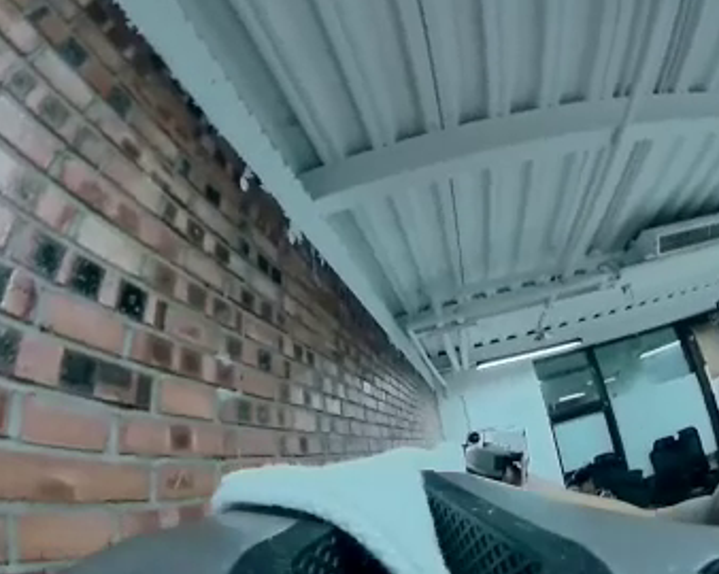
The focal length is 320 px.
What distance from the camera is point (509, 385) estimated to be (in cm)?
378.1

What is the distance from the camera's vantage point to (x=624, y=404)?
3.407 m

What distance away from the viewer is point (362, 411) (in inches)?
47.48

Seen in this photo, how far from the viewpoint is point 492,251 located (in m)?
2.194

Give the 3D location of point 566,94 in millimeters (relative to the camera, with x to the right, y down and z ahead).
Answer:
(877, -875, 1133)

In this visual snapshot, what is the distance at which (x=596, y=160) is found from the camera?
145.1 cm

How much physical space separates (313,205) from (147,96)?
32.77 inches

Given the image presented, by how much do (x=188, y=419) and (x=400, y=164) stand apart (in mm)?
1192

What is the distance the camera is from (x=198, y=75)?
2.254 feet

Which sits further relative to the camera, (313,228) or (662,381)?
(662,381)

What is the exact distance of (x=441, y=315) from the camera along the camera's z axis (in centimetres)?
253.2

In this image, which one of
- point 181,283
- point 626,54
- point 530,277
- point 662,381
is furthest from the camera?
point 662,381

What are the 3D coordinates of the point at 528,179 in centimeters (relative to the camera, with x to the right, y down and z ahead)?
(91.2, -61.1, 158.3)

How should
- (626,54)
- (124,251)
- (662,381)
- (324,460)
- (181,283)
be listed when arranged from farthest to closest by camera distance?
(662,381), (626,54), (324,460), (181,283), (124,251)

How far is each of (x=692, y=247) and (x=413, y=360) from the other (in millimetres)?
2519

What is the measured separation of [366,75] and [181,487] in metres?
1.310

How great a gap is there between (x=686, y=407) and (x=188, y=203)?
231.55 inches

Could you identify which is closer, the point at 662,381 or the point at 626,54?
the point at 626,54

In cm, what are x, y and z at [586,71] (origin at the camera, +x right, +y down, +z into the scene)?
(91.3, -94.3, 102.4)

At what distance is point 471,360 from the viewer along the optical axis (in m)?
3.893

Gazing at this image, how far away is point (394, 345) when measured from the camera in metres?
2.230

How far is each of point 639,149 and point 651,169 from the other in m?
0.264

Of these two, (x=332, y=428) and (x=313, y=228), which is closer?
(x=332, y=428)
